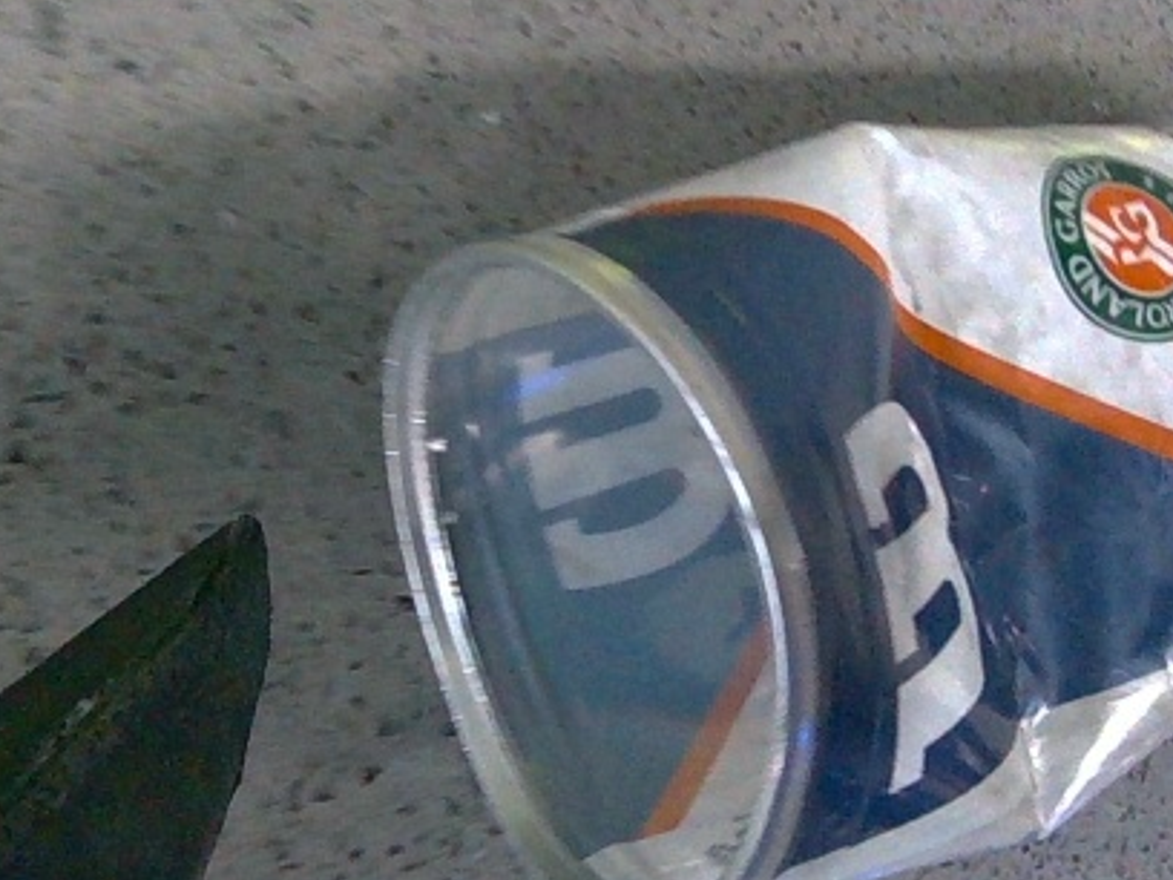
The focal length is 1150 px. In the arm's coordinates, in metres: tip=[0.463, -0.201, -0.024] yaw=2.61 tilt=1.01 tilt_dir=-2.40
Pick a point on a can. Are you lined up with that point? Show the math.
Can: at (817, 473)
Where the gripper would land if lowered straight down: (722, 572)
Error right in the picture ≈ 0.010 m
Error up in the picture ≈ 0.011 m
Picture right, in the arm's axes = (cos(yaw), sin(yaw)) = (cos(2.61), sin(2.61)) = (-0.862, 0.507)
Picture up, in the arm's axes = (-sin(yaw), cos(yaw)) = (-0.507, -0.862)
Move = error right × picture right + error up × picture up = 0.010 × (-0.862, 0.507) + 0.011 × (-0.507, -0.862) = (-0.014, -0.004) m
New position = tip + move = (0.463, -0.201) + (-0.014, -0.004) = (0.449, -0.205) m
Distance to move = √((-0.014)² + (-0.004)²) = 0.015 m
Lined up (within 0.02 m)? 0.015 < 0.02, so yes
